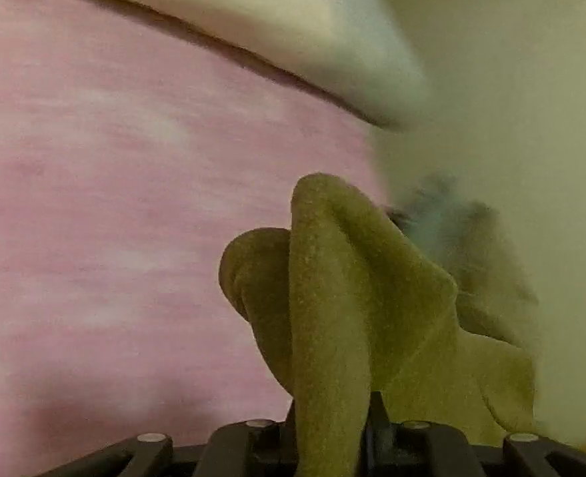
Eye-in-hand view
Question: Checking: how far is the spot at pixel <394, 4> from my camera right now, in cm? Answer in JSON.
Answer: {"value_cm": 182.5}

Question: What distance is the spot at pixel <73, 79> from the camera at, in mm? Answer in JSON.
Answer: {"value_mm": 429}

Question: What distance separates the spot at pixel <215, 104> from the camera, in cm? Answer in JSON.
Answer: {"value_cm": 60.6}

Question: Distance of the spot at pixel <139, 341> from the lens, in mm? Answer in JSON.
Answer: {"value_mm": 403}

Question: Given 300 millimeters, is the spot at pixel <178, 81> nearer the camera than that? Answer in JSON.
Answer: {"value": false}

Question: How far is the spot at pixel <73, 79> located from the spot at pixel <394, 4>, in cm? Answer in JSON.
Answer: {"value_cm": 172.0}

